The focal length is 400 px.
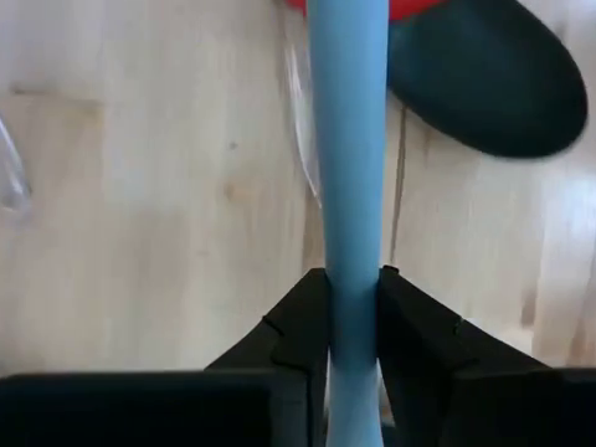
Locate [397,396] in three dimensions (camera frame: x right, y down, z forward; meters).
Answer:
(0.021, 0.035, 0.082)

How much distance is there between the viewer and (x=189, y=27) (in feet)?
0.57

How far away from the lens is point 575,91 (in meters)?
0.19

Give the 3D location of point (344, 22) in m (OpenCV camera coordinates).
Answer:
(0.008, -0.035, 0.071)

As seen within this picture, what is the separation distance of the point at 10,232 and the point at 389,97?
0.17m

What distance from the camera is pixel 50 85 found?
0.17 metres

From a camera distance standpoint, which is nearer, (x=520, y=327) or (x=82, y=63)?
(x=82, y=63)

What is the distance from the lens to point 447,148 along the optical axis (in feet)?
0.65

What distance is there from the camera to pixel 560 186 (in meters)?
0.21

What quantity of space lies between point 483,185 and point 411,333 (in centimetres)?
15.7

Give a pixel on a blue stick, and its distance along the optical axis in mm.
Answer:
(347,149), 81 mm

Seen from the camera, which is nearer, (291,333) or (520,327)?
(291,333)

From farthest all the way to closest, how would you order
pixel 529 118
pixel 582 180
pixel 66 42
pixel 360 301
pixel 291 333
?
pixel 582 180 → pixel 529 118 → pixel 66 42 → pixel 360 301 → pixel 291 333

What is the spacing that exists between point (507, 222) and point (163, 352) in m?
0.18

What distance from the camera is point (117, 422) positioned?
0.120 ft

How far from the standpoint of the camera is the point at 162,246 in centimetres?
18.1

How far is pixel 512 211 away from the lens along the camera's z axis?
20.8 centimetres

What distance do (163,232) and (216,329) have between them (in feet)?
0.17
